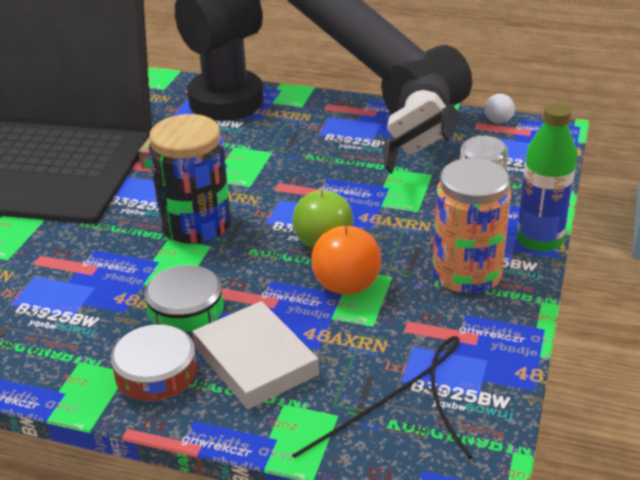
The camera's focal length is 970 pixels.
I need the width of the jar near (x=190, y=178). about 8.5 cm
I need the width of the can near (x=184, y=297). about 8.2 cm
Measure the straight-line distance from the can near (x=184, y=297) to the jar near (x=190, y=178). about 15.4 cm
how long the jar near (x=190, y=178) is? about 15.5 cm
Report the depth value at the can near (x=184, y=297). about 105.6 cm
